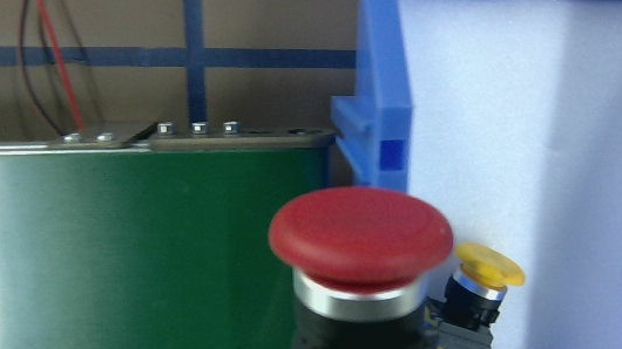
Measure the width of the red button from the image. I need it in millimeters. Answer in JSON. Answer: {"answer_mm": 45}
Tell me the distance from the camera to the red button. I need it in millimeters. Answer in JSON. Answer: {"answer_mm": 126}
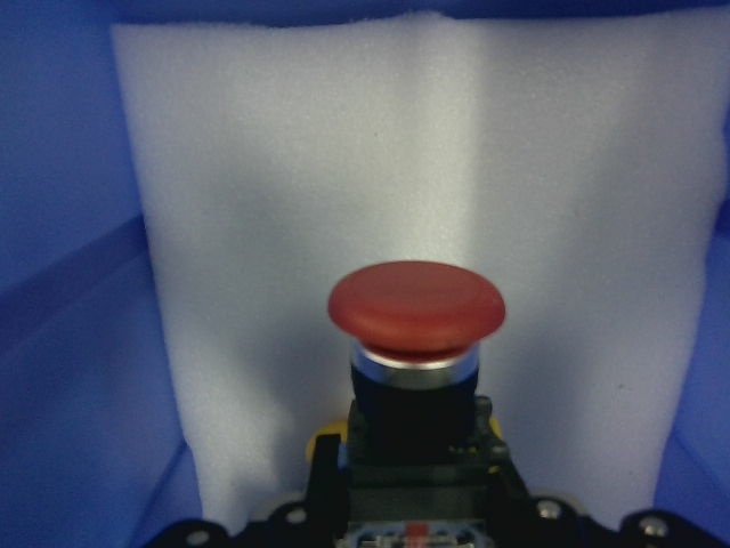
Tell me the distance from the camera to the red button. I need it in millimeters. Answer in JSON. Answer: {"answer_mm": 130}
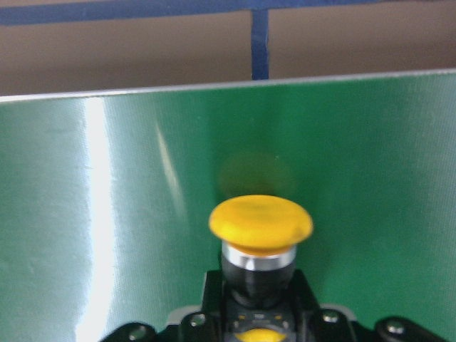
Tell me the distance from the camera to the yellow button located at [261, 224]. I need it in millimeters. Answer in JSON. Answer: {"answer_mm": 122}
